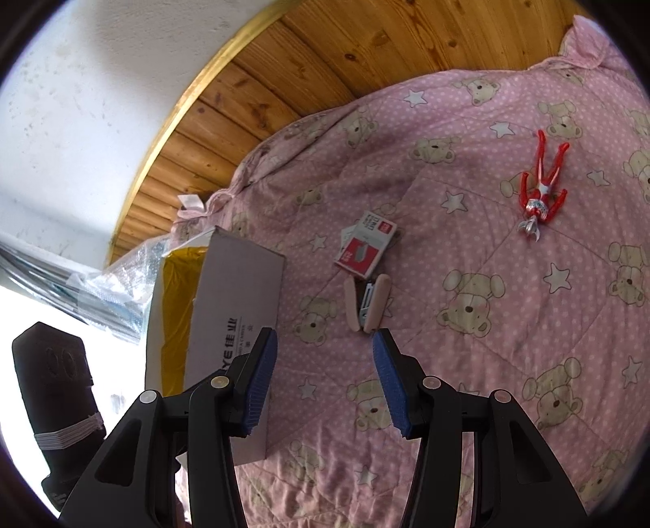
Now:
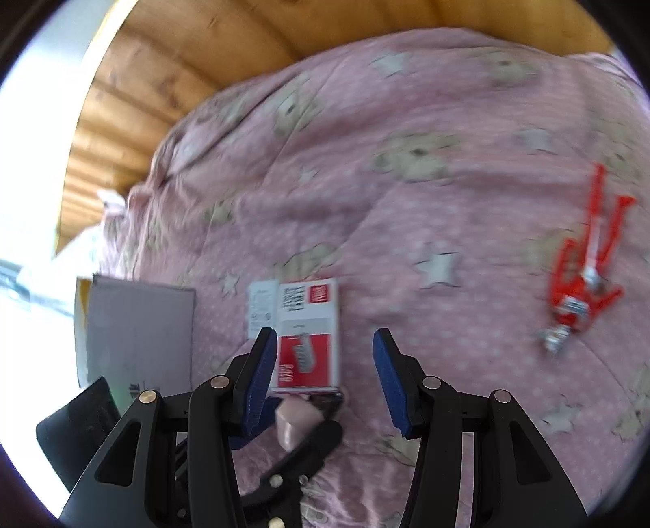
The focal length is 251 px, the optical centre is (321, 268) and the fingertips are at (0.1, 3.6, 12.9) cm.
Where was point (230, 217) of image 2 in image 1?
[319, 198]
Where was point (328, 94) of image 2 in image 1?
[380, 119]
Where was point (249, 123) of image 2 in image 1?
[325, 139]
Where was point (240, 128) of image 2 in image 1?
[317, 143]
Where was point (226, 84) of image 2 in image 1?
[305, 114]
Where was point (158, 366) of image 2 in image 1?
[253, 308]
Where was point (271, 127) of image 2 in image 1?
[344, 140]
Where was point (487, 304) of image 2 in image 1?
[485, 216]
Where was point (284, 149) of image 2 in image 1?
[353, 154]
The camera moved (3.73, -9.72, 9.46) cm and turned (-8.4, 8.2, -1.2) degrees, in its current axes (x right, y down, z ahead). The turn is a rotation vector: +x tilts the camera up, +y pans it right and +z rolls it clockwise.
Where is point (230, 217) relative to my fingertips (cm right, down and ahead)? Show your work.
Same point in image 1: (319, 198)
Lens distortion: small
Without the rotation = (319, 198) rotated by (8.4, -8.2, 1.2) degrees = (284, 155)
Disparity in y = 155 - 217 = -62 px
Pixels from centre = 155 - 268 = -113 px
Depth = (focal length * move down - pixels from centre * move ahead) / disparity = (251 * (-9.72) - (-113) * 9.46) / (-62) = (-2439.72 - (-1068.98)) / (-62) = -1370.74 / (-62) = 22.1 cm
Right of the camera ~ -8.6 cm
Down from the camera ~ -4.8 cm
From the fingertips = (right, down, depth) - fingertips = (-8.6, -4.8, 22.1) - (0.1, 3.6, 12.9) = (-8.7, -8.4, 9.2) cm
Would the fingertips close on that exact spot? no
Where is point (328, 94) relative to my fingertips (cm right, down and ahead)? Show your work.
Same point in image 1: (380, 119)
Lens distortion: too large to triangulate
Depth ~ 15.9 cm
Right of the camera ~ 0.5 cm
Down from the camera ~ -13.4 cm
From the fingertips = (right, down, depth) - fingertips = (0.5, -13.4, 15.9) - (0.1, 3.6, 12.9) = (0.4, -17.0, 3.0) cm
Would the fingertips close on that exact spot? no
